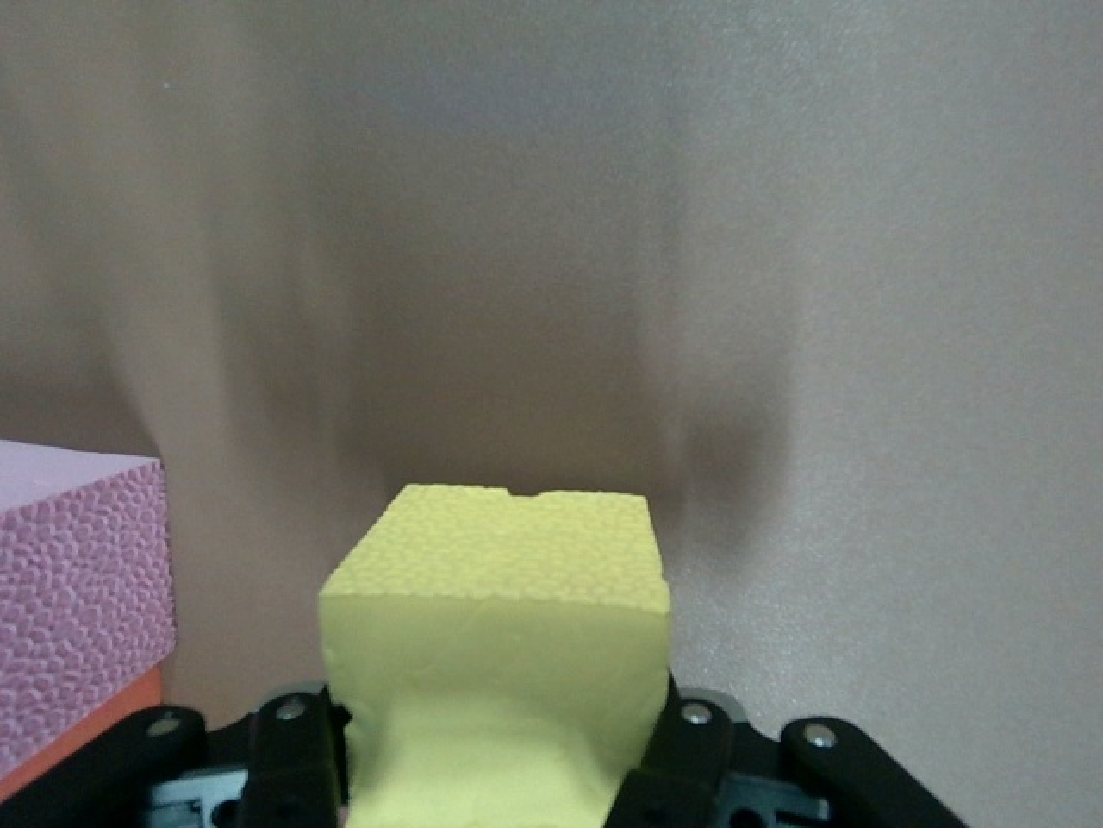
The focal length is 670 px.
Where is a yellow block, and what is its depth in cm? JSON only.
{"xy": [495, 621], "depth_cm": 10.9}
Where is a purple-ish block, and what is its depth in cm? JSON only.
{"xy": [87, 578], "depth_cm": 16.5}
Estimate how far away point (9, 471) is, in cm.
16.8
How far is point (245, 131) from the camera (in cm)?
16.7
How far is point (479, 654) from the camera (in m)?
0.111
